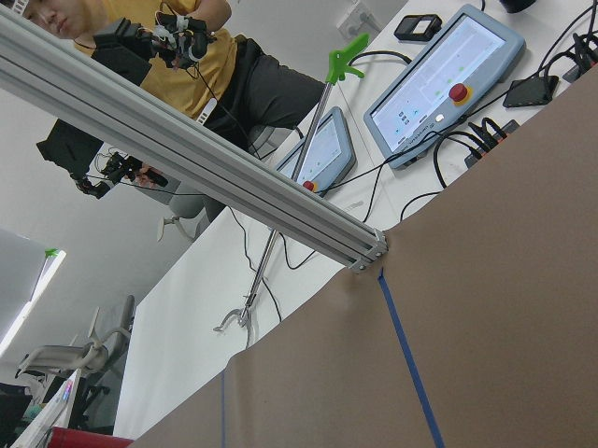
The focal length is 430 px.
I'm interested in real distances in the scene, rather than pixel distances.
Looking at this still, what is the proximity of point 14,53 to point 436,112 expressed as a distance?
0.634 meters

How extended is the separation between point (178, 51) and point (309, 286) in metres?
0.719

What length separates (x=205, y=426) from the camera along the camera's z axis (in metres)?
0.798

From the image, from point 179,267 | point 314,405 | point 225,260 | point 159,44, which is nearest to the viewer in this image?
point 314,405

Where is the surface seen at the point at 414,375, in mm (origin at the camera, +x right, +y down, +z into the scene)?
(132, 177, 500)

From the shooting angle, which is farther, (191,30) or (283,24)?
(283,24)

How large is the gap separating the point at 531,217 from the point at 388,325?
215 millimetres

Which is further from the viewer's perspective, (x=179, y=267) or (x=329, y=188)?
(x=179, y=267)

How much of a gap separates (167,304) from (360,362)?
1.058m

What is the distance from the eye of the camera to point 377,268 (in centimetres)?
61.4

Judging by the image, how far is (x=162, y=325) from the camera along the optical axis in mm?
1439

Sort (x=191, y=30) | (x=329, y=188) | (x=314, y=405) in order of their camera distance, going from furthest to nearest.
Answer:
(x=191, y=30), (x=329, y=188), (x=314, y=405)

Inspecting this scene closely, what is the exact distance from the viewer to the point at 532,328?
420 mm

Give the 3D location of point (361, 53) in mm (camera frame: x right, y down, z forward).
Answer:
(158, -438, 1118)

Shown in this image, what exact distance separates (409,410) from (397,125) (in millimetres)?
550

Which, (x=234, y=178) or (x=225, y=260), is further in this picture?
(x=225, y=260)

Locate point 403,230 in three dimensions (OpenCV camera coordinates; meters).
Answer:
(0.145, 0.011, 0.608)

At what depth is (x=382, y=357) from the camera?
1.791ft

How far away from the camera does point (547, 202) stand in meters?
0.462

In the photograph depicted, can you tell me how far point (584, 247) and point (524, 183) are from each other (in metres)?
0.106

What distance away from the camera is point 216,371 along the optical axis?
1048mm

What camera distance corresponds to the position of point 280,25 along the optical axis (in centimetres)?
224.0

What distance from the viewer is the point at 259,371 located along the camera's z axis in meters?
0.735
